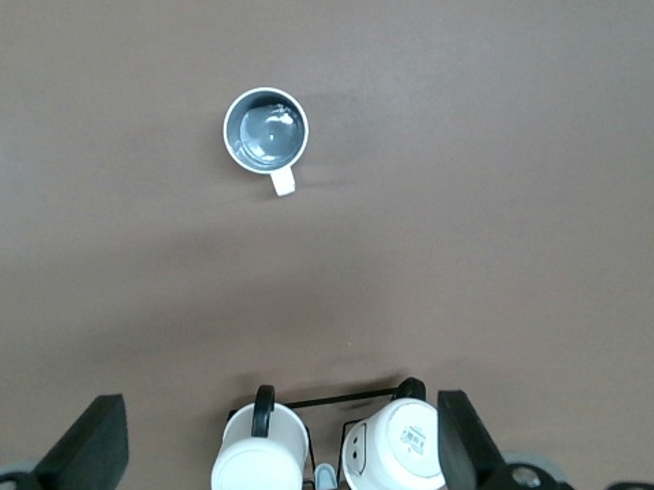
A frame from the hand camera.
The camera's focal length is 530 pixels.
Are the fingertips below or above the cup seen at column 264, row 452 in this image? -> above
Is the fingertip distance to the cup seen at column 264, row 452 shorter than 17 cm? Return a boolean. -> false
